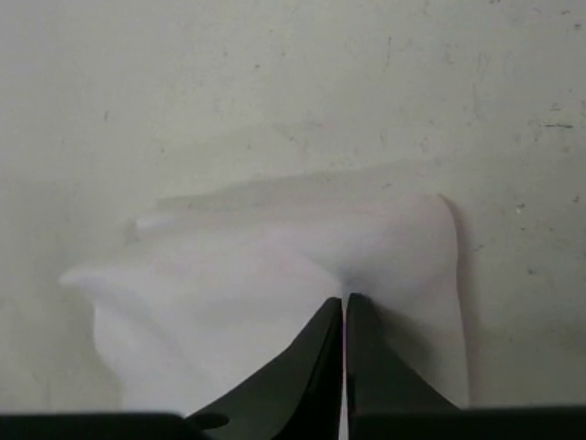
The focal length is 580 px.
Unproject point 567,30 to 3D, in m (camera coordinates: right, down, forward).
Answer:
(0.058, -0.040, 0.116)

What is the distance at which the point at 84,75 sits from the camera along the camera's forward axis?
0.299 m

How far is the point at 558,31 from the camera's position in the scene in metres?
0.118

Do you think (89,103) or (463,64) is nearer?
(463,64)

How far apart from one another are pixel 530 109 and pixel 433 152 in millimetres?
28

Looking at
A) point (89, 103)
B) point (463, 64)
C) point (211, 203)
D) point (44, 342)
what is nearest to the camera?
point (463, 64)

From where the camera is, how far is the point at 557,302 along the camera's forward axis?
4.83 inches

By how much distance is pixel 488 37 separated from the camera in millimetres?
131

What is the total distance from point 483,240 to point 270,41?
0.098 metres

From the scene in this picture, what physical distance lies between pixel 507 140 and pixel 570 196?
0.065ft

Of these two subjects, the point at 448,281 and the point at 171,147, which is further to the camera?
the point at 171,147

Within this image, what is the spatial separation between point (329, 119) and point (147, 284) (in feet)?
0.298

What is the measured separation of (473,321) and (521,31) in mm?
69

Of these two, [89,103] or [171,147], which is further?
[89,103]

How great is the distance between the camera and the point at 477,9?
13.2cm

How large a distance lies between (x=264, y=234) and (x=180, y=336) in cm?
5.9

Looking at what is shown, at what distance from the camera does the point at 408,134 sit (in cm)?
15.1

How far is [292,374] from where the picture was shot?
94 millimetres

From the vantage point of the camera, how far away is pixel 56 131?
33.5 cm

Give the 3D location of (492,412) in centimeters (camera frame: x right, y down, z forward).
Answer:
(1.2, 1.1, 3.2)

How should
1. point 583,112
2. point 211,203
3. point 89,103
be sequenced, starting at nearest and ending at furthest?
point 583,112, point 211,203, point 89,103

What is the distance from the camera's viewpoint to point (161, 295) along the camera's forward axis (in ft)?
0.688

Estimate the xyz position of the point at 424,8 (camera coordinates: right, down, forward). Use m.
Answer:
(0.033, -0.053, 0.143)
